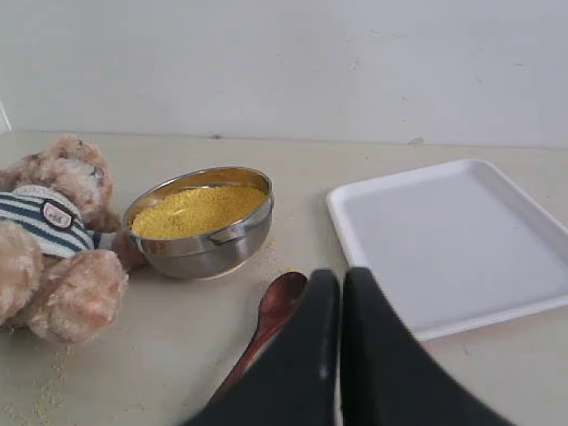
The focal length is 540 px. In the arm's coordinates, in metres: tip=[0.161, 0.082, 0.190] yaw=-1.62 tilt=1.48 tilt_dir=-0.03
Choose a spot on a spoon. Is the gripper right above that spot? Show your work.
Spoon: at (271, 310)
Going straight down, the gripper lands: below the image
Gap right in the image ≈ -0.093 m
Gap up in the image ≈ 0.257 m
Image right, in the arm's axes = (cos(yaw), sin(yaw)) = (cos(-1.62), sin(-1.62)) = (-0.049, -0.999)
Image up, in the arm's axes = (-sin(yaw), cos(yaw)) = (0.999, -0.049)
Move = gap right * image right + gap up * image up = -0.093 * (-0.049, -0.999) + 0.257 * (0.999, -0.049) = (0.261, 0.080) m
Goal = tip + move = (0.161, 0.082) + (0.261, 0.080) = (0.422, 0.162) m
Distance to move = sqrt(0.261^2 + 0.080^2) = 0.273 m
Lined up (within 0.02 m)? 0.273 >= 0.02, so no
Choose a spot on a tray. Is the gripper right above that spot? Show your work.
Tray: at (466, 240)
Going straight down, the gripper lands: below the image
Gap right in the image ≈ 0.085 m
Gap up in the image ≈ 0.330 m
Image right, in the arm's axes = (cos(yaw), sin(yaw)) = (cos(-1.62), sin(-1.62)) = (-0.049, -0.999)
Image up, in the arm's axes = (-sin(yaw), cos(yaw)) = (0.999, -0.049)
Move = gap right * image right + gap up * image up = 0.085 * (-0.049, -0.999) + 0.330 * (0.999, -0.049) = (0.326, -0.101) m
Goal = tip + move = (0.161, 0.082) + (0.326, -0.101) = (0.487, -0.019) m
Distance to move = sqrt(0.326^2 + (-0.101)^2) = 0.341 m
Lined up (within 0.02 m)? 0.341 >= 0.02, so no
